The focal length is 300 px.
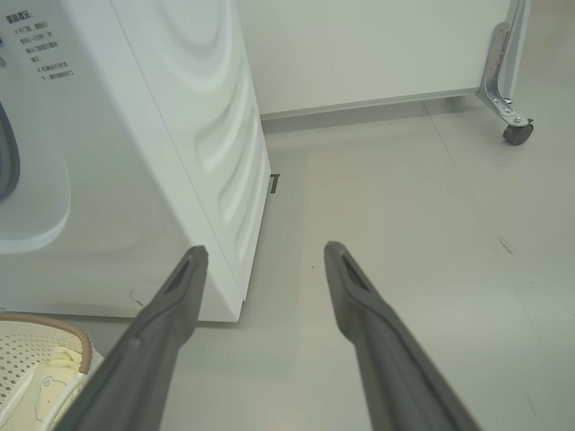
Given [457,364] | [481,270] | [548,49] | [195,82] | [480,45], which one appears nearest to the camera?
[195,82]

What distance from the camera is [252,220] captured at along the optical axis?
559 mm

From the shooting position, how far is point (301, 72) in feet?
2.48

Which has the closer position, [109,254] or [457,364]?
[109,254]

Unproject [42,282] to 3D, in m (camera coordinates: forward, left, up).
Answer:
(0.431, 0.383, -0.105)

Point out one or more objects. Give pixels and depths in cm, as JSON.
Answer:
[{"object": "washing machine", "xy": [123, 149], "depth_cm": 24.3}, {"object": "castor wheel", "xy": [516, 131], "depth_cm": 71.1}]

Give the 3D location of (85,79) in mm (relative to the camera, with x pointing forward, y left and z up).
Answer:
(202, 146, 99)

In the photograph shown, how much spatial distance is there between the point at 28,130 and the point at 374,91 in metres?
0.76

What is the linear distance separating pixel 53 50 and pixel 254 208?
0.42m

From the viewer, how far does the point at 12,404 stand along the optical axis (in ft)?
1.47

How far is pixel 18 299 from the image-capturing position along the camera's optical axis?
49.6 cm

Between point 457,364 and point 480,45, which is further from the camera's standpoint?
point 480,45

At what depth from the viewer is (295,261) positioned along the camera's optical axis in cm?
57.6

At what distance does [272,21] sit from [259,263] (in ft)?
1.83

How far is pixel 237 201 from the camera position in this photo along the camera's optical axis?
1.544 feet

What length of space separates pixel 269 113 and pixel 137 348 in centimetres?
82.1

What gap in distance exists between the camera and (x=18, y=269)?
410 millimetres

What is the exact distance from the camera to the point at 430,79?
79.0 centimetres
